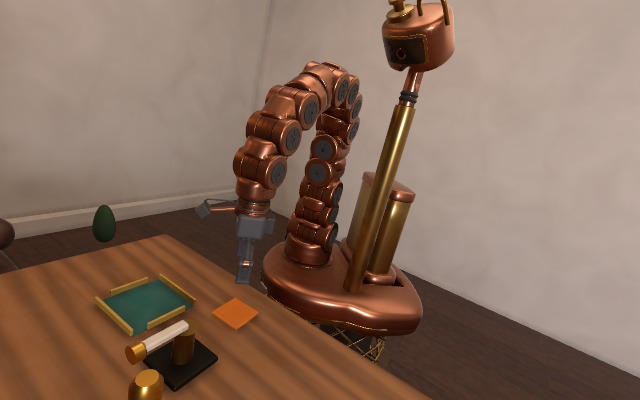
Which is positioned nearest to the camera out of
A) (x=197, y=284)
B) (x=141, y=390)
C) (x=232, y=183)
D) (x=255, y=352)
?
(x=141, y=390)

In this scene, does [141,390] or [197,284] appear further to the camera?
[197,284]

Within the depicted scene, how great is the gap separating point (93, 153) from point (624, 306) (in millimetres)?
4125

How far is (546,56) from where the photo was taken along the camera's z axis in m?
2.216

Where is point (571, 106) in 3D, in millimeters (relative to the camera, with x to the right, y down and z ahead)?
(1811, -673, 2183)

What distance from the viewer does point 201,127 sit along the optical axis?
3.125 m

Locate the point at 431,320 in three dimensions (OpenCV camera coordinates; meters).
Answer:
(0.837, 0.904, 2.276)

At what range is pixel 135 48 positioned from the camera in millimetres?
2372

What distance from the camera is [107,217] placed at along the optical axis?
1.626m

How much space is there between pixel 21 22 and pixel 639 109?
3939mm

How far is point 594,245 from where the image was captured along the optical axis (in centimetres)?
222.1

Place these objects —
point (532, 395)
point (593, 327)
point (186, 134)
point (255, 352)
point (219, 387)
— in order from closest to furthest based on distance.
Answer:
point (219, 387)
point (255, 352)
point (532, 395)
point (593, 327)
point (186, 134)

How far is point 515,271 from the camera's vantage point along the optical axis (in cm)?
249.6

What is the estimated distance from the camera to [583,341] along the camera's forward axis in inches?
91.71

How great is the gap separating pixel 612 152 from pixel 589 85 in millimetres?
493

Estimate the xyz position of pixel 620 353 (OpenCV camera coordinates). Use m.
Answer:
(2.208, 1.128, 2.228)

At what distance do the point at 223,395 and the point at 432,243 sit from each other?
8.545 ft

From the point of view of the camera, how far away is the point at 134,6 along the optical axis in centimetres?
227.3

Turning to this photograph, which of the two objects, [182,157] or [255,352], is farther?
[182,157]

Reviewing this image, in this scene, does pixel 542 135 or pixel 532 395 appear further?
pixel 542 135

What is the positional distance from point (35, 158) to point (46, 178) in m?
0.159

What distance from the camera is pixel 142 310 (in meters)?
0.617

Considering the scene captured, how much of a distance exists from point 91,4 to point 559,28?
3261mm
